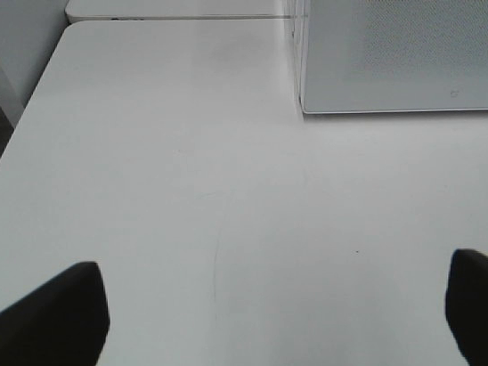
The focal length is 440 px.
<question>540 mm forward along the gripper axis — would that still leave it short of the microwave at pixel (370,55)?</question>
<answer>no</answer>
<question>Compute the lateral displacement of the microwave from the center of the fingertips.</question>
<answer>right: 103 mm</answer>
